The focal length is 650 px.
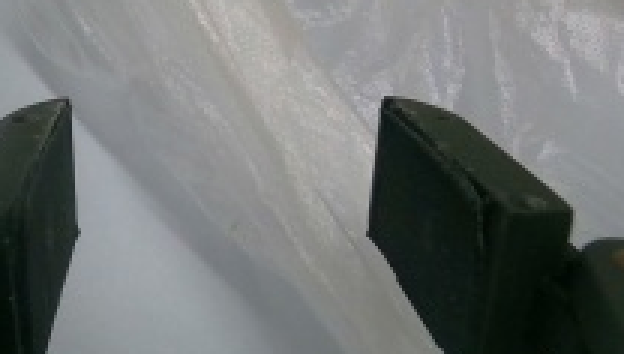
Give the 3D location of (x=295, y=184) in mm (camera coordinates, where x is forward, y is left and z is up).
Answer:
(181, 5, -2)

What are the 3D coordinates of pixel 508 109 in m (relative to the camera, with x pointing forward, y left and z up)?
(0.188, -0.052, 0.019)

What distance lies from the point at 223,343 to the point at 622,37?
13.7 cm

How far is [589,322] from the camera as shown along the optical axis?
0.232ft

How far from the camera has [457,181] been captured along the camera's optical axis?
3.26 inches

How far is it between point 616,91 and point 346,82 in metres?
0.070

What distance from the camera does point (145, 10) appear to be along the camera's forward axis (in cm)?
20.3

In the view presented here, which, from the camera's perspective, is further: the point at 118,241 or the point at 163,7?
the point at 163,7

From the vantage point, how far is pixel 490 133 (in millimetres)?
186

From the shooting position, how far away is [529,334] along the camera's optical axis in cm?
8.1

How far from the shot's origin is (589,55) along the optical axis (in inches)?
7.62

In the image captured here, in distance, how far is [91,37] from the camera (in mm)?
201

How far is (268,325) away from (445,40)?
0.096 m

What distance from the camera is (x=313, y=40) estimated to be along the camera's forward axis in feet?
0.649

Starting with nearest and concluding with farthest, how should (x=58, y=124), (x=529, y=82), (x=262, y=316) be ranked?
(x=58, y=124) < (x=262, y=316) < (x=529, y=82)

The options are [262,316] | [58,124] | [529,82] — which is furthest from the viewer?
[529,82]

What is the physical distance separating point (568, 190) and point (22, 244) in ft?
0.476

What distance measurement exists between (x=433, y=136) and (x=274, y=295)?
90 mm

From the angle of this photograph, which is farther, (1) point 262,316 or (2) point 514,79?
(2) point 514,79

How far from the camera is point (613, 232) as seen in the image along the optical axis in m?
0.174

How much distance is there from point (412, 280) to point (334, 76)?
106 millimetres

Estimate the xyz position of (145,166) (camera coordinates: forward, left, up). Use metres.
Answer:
(0.185, 0.048, 0.003)
